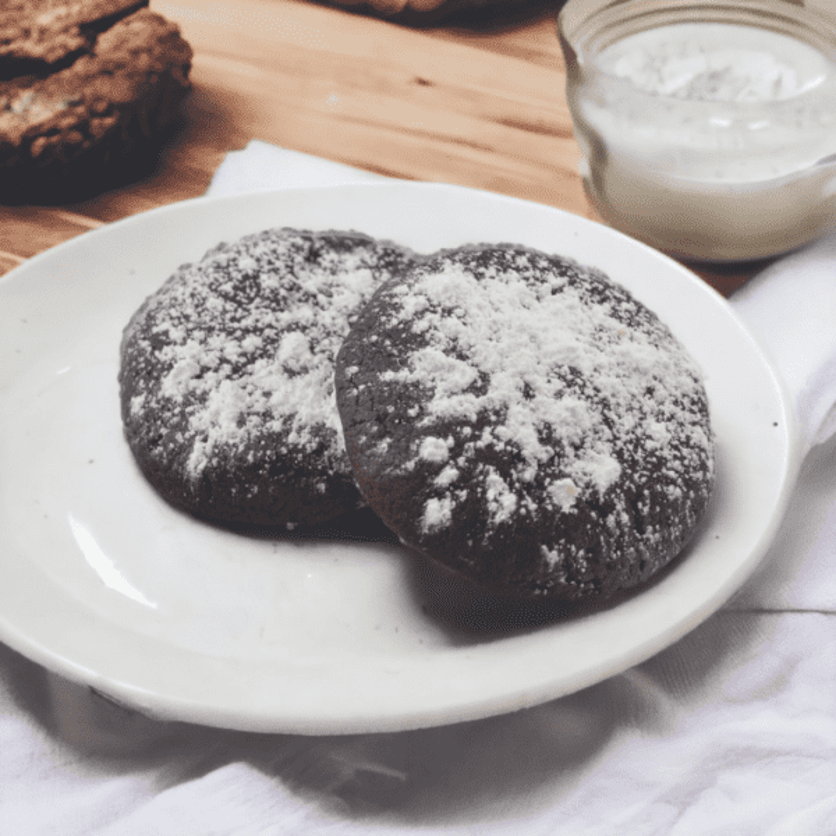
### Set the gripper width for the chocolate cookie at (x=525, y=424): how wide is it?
About 7.5 centimetres

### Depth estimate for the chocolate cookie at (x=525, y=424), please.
About 23.1 centimetres

